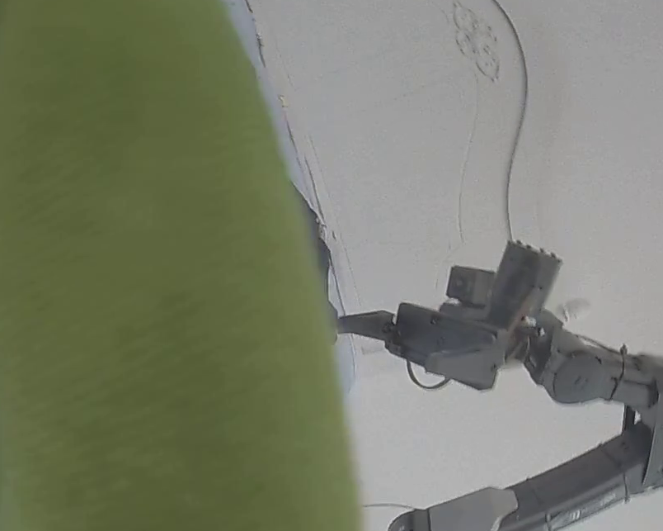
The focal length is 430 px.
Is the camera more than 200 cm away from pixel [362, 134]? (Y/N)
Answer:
N
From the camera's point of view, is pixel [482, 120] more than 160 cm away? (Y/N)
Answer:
N
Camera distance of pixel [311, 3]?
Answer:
approximately 113.9 cm
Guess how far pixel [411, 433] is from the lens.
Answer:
approximately 117.6 cm
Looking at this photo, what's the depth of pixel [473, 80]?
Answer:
approximately 108.4 cm
